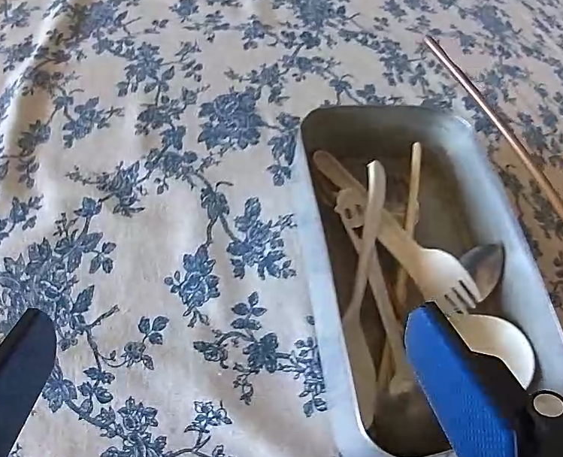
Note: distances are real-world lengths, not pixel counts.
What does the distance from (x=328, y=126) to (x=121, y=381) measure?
197 millimetres

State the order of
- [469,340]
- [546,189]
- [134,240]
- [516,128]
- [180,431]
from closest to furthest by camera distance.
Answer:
[180,431]
[469,340]
[134,240]
[546,189]
[516,128]

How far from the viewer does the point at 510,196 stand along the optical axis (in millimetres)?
329

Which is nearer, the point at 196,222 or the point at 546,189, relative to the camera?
the point at 196,222

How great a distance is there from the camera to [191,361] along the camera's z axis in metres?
0.24

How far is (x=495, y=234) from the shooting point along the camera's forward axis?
268mm

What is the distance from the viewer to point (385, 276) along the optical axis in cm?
26.3

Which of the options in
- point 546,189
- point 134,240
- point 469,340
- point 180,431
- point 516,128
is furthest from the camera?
point 516,128

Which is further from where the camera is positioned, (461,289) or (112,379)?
(461,289)

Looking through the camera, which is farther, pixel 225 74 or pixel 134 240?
pixel 225 74

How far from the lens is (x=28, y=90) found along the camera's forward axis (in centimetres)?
33.1

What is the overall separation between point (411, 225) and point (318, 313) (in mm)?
84

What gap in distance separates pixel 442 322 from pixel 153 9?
1.427ft

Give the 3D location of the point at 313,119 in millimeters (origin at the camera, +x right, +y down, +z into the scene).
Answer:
(20, -66, 278)

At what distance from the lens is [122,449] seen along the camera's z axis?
20.7 centimetres

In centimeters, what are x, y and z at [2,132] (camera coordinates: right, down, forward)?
(-21.6, -7.1, 30.7)

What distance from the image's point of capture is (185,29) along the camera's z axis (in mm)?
402

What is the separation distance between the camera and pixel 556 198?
33.4cm

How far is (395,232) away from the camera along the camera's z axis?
0.27 metres

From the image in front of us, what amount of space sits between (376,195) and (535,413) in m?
0.20

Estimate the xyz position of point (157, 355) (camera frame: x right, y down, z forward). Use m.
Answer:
(-0.065, 0.069, 0.236)

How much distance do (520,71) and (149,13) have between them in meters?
0.40

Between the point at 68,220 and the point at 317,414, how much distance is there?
0.19 m
